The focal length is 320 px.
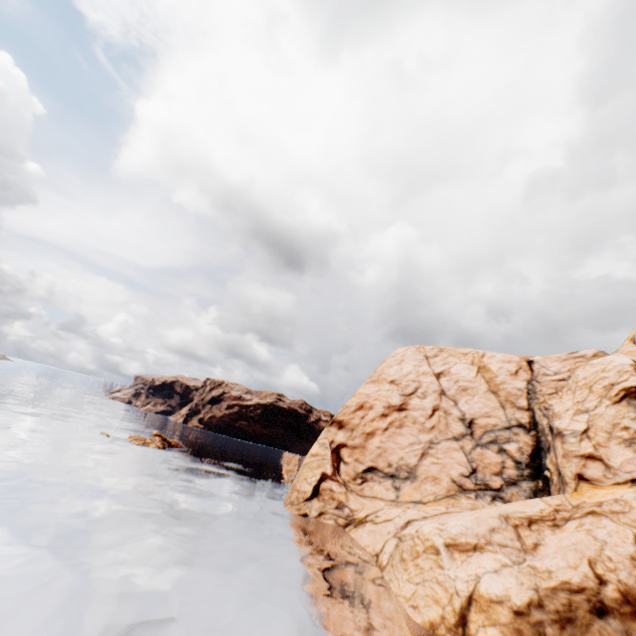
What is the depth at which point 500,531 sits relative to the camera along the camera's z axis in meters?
21.8

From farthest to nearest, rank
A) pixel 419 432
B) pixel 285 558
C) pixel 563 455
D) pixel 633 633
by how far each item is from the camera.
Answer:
pixel 419 432
pixel 563 455
pixel 285 558
pixel 633 633

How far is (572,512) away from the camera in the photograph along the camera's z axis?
76.1ft

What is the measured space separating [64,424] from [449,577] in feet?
192

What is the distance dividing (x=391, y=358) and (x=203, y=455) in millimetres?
36948

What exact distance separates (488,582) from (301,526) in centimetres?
1796

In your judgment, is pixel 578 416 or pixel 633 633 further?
pixel 578 416

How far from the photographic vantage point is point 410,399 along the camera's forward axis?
50.2 m

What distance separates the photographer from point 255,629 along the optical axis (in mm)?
15102

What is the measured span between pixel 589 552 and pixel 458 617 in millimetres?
8358

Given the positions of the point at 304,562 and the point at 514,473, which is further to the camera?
the point at 514,473

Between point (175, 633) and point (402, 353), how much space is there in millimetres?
50158

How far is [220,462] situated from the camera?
52250mm

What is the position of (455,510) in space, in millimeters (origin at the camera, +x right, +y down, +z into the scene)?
(14797, 20673, 34188)

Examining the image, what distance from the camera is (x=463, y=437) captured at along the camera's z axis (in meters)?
43.2

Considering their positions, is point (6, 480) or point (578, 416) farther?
point (578, 416)

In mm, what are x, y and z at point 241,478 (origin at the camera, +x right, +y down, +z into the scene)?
(-10750, 22695, 44969)

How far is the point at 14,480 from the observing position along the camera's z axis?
25.1 metres

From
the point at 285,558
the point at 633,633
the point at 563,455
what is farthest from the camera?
the point at 563,455

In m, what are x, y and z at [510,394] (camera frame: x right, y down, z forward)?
(26.08, 10.31, 43.12)

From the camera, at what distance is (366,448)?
151 ft

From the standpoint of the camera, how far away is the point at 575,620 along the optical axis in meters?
15.8

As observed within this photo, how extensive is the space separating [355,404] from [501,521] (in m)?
29.3
